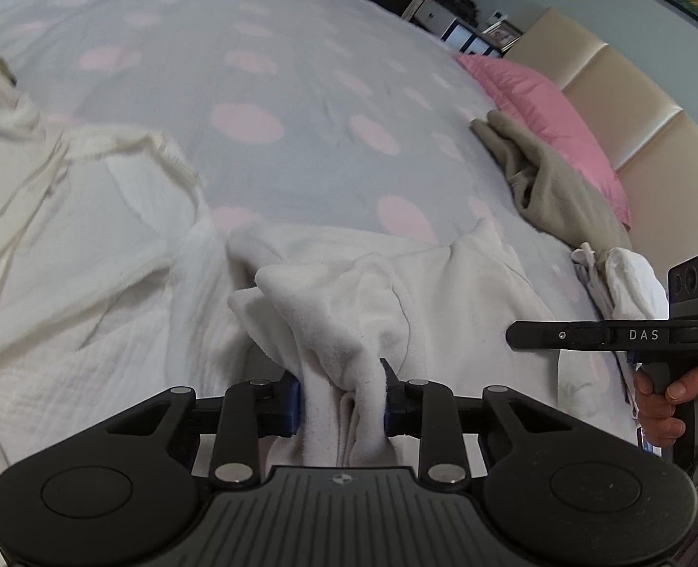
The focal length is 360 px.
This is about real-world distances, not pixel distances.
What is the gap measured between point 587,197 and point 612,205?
1.320ft

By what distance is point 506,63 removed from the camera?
107.5 centimetres

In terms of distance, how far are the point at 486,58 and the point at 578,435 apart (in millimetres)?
1457

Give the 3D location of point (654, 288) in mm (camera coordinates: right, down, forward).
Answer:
(556, 11, 484)

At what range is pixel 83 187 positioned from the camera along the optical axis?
7.10 inches

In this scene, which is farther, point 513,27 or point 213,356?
point 513,27

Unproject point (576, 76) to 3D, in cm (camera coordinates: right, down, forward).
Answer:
(99.1, -89.2, 114.2)

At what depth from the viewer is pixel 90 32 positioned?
0.276 meters

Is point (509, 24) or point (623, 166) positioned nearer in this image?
point (623, 166)

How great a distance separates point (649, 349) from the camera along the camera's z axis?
171 mm

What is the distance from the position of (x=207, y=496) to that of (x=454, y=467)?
4.7 centimetres

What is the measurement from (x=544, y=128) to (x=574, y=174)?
0.993 ft

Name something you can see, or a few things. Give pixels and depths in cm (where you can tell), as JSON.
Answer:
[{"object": "cream textured garment", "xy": [62, 257], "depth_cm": 15.5}, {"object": "white fleece sweatshirt", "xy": [388, 296]}, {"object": "pink pillow", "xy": [553, 106], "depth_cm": 94.0}, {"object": "beige garment", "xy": [549, 185], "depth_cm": 52.2}]

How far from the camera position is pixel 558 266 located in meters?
0.521

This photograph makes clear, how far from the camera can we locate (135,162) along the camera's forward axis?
21.3 centimetres

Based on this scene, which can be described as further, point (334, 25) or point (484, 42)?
point (484, 42)

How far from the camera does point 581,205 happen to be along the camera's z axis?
1.939 feet

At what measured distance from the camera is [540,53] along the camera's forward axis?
4.254ft
